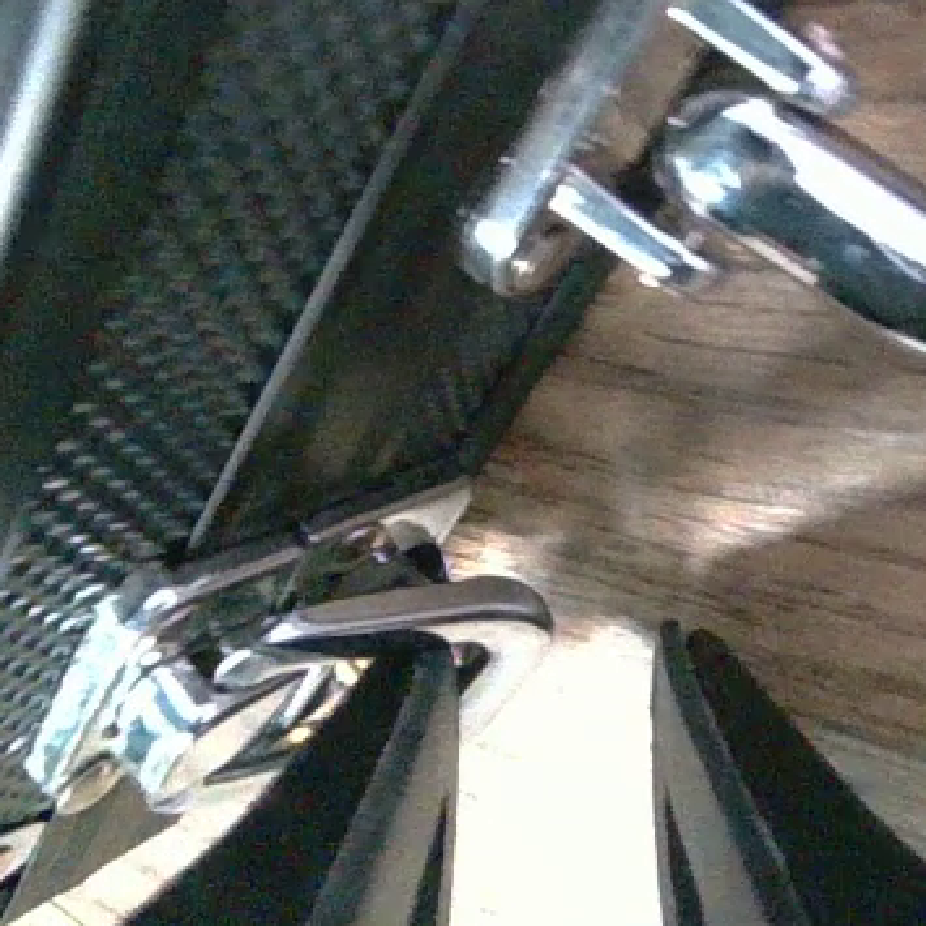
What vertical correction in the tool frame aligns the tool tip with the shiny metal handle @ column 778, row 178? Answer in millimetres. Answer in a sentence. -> In the wrist camera image, the vertical offset of the shiny metal handle @ column 778, row 178 from the gripper's pointing line is 52mm up.
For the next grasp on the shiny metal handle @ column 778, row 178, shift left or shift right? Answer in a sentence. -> To line up with the shiny metal handle @ column 778, row 178, the gripper must shift right.
